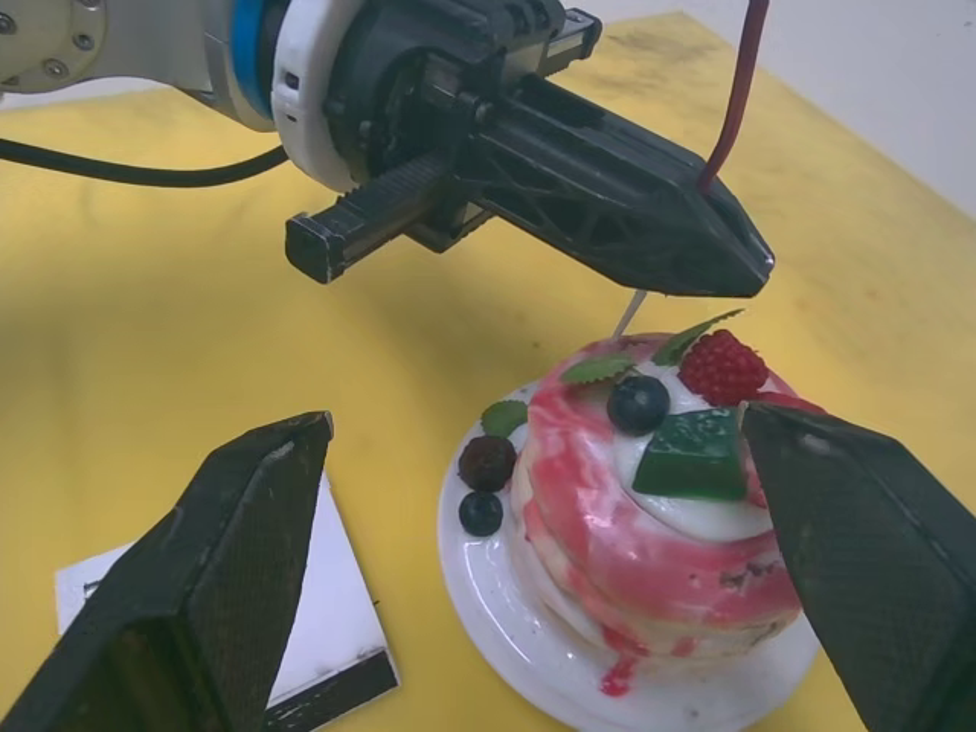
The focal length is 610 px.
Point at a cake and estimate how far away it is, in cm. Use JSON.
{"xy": [664, 479], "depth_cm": 13.2}
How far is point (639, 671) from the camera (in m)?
0.162
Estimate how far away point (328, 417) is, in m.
0.102
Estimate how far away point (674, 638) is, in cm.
14.0
